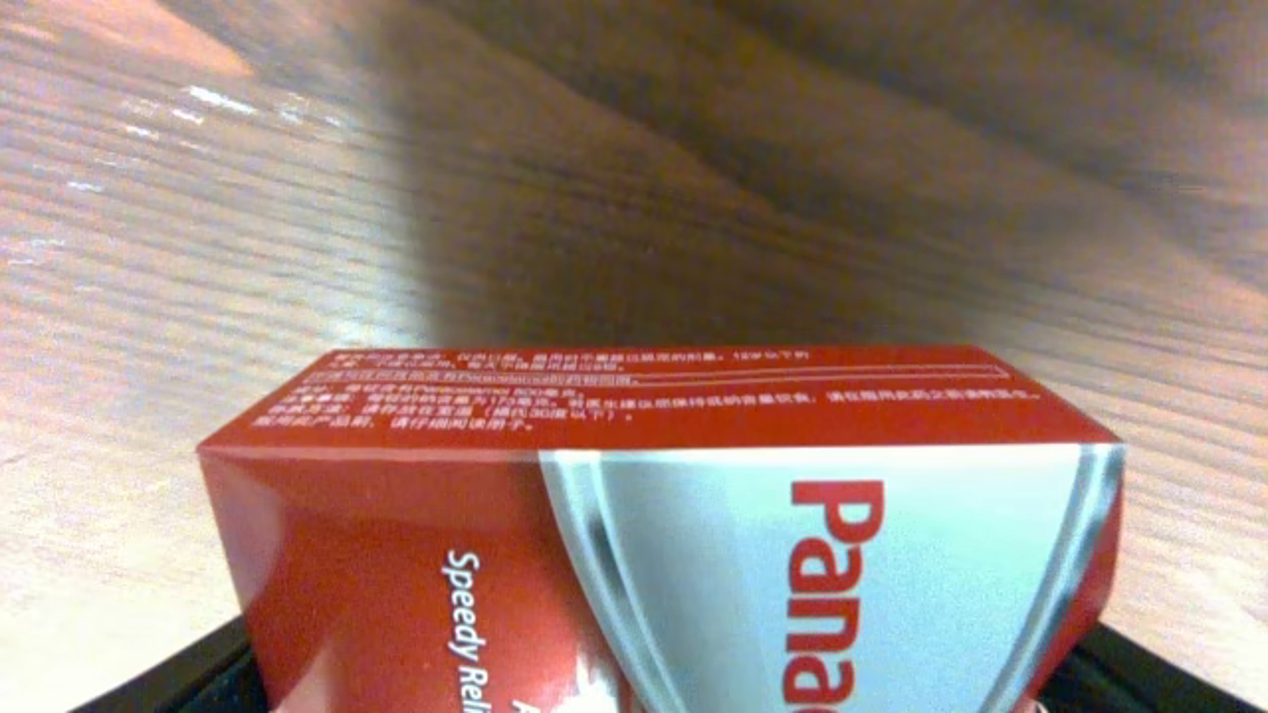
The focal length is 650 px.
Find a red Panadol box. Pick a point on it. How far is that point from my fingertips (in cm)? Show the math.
Where the fingertips would meet: pixel (632, 586), depth ≈ 9.5 cm
Red Panadol box: pixel (728, 527), depth ≈ 5.7 cm
Forward = object depth - fingertip depth = 5.7 - 9.5 = -3.8 cm
Right of the fingertips ≈ 0.9 cm
Down from the fingertips ≈ -1.9 cm
Distance = sqrt(forward^2 + right^2 + down^2) = sqrt((-3.8)^2 + 0.9^2 + (-1.9)^2) = 4.3 cm
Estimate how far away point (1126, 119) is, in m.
0.09
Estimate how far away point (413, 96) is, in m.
0.09
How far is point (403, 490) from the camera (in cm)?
5.8
